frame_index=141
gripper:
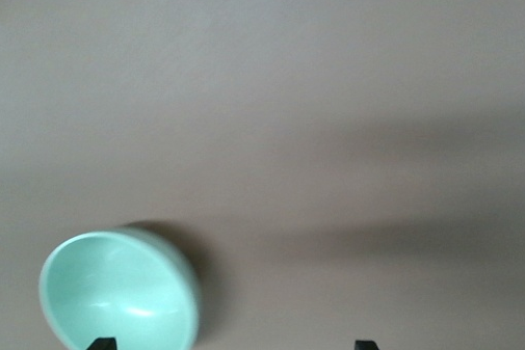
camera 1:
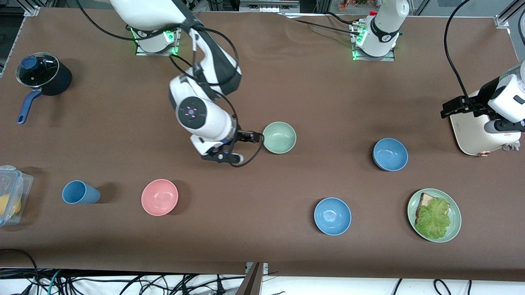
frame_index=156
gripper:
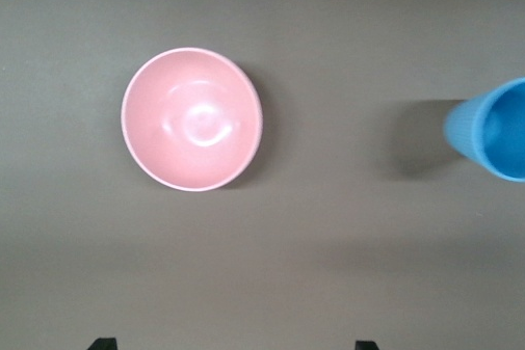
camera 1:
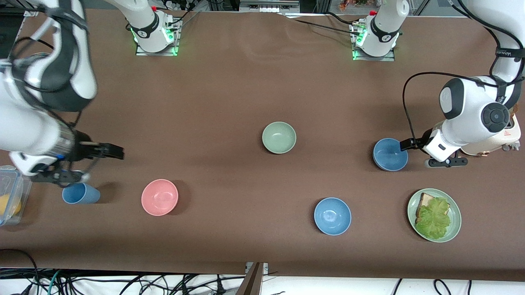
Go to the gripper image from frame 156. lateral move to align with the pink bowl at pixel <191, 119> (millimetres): 66 to the left
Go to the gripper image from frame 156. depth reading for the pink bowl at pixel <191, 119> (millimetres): 424
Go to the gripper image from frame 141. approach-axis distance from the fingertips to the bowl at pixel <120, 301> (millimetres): 198
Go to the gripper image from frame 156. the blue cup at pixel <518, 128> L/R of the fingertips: right
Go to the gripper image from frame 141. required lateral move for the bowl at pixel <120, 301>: left
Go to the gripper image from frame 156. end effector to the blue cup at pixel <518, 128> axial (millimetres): 234
